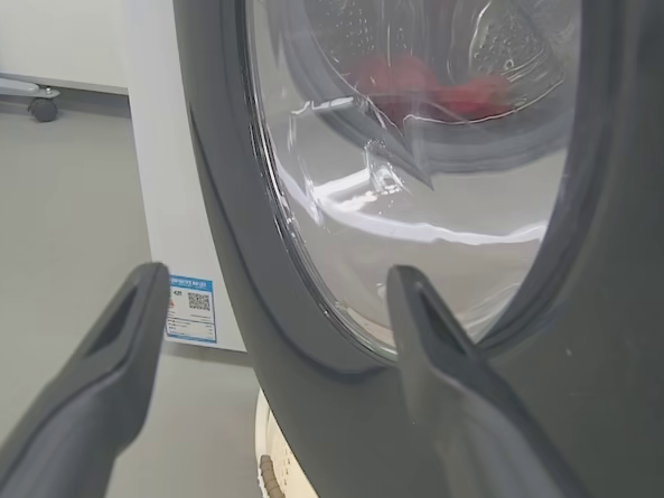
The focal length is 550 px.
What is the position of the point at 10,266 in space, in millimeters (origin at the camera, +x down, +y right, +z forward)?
(29, -482, 783)

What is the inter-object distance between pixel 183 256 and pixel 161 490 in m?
0.237

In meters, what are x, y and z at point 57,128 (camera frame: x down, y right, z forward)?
(-0.270, -0.613, 1.165)

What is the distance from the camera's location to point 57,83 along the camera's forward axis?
1.150m

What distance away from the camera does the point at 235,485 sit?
558 millimetres

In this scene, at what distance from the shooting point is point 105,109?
121.7 cm

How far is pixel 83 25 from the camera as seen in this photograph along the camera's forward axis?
41.73 inches

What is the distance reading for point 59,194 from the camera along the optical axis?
0.953 m

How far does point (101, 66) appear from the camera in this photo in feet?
3.662

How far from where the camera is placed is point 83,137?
113.9cm

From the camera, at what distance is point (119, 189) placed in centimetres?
98.3

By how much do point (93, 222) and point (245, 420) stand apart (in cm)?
47.8

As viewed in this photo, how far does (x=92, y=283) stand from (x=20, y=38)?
674 millimetres

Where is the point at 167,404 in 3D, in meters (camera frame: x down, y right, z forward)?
(0.181, -0.189, 0.622)

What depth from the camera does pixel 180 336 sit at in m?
0.653
